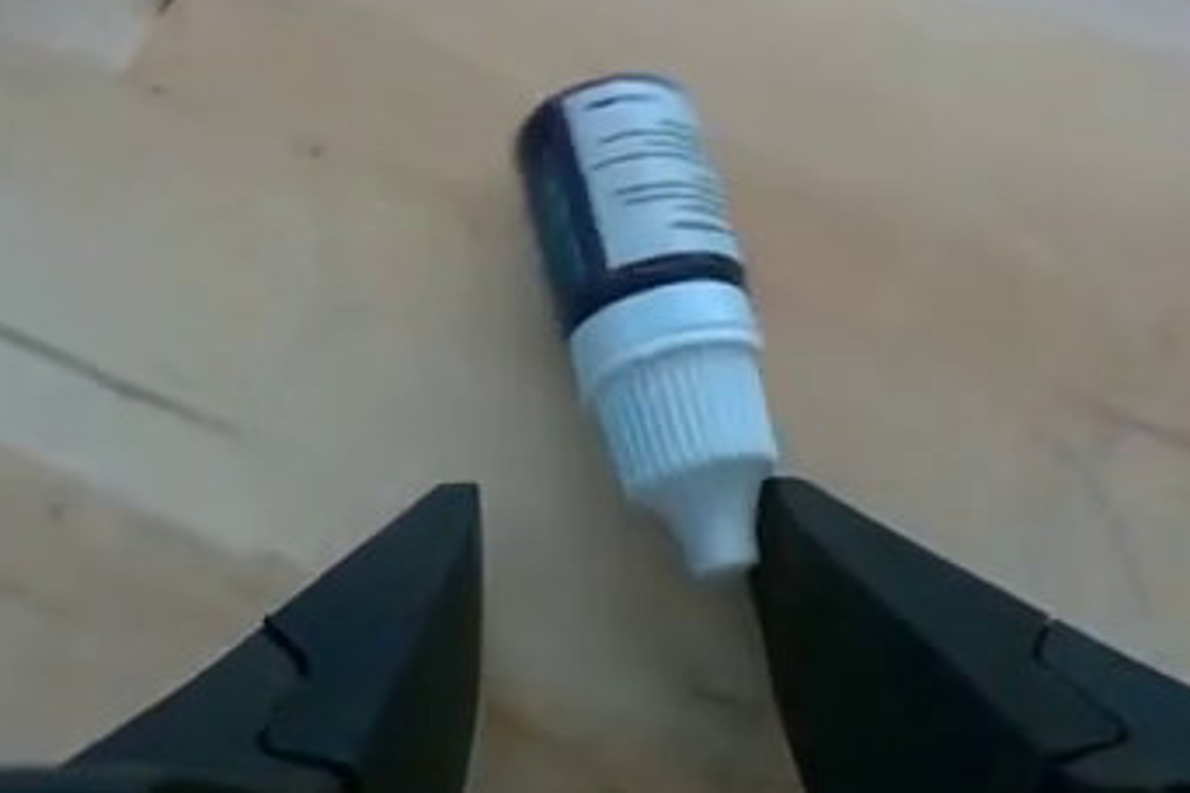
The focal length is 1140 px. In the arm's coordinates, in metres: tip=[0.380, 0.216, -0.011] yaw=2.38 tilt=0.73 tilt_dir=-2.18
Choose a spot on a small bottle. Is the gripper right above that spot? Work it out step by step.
Small bottle: pixel (628, 252)
Where the gripper would land: (647, 539)
Error right in the image ≈ -0.001 m
Error up in the image ≈ 0.023 m
Image right, in the arm's axes = (cos(yaw), sin(yaw)) = (cos(2.38), sin(2.38)) = (-0.724, 0.690)
Image up, in the arm's axes = (-sin(yaw), cos(yaw)) = (-0.690, -0.724)
Move = error right × image right + error up × image up = -0.001 × (-0.724, 0.690) + 0.023 × (-0.690, -0.724) = (-0.015, -0.017) m
Goal = tip + move = (0.380, 0.216) + (-0.015, -0.017) = (0.365, 0.199) m
Length of the move = √((-0.015)² + (-0.017)²) = 0.023 m
Lined up (within 0.02 m)? 0.023 ≥ 0.02, so no
